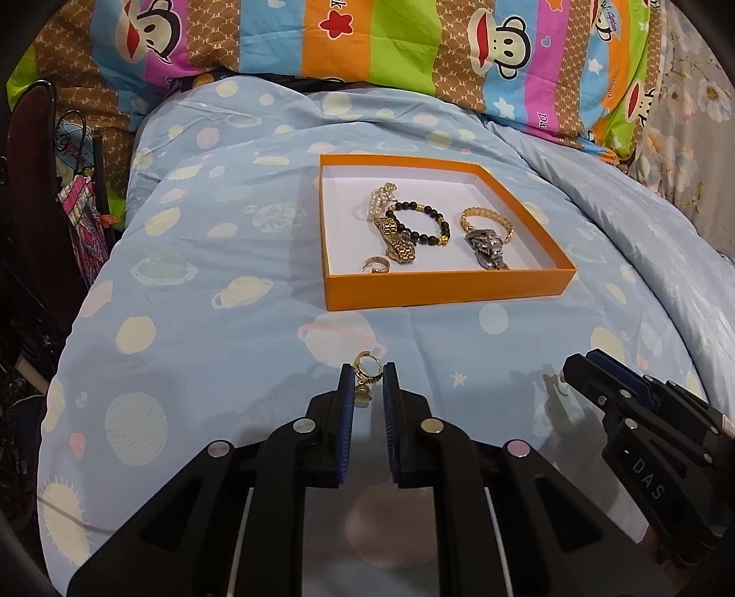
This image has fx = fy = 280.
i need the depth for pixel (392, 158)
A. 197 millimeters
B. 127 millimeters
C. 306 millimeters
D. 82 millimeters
C
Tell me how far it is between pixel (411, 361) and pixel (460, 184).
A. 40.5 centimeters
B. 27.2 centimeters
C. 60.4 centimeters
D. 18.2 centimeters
B
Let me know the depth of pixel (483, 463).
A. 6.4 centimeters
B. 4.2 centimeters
A
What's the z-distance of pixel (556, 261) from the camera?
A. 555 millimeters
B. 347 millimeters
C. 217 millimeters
C
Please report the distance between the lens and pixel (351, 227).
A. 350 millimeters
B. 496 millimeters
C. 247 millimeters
C
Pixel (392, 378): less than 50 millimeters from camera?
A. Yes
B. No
B
